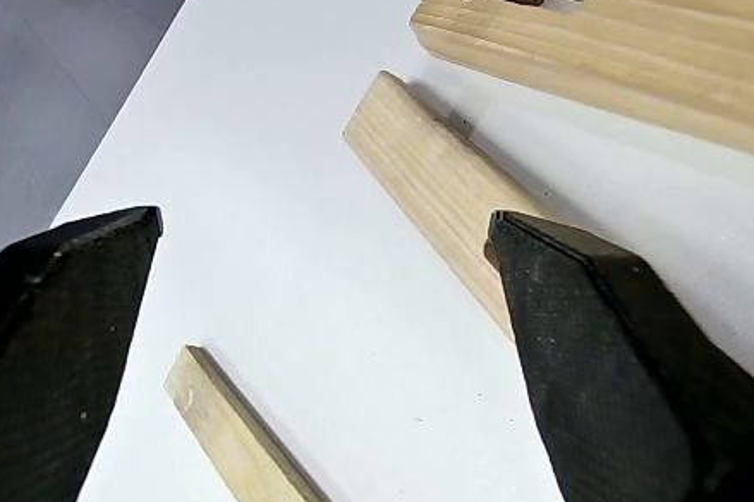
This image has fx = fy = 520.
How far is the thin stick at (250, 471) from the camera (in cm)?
21.4
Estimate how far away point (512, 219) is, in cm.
9.1
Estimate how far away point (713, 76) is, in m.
0.140
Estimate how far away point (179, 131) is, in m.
0.365
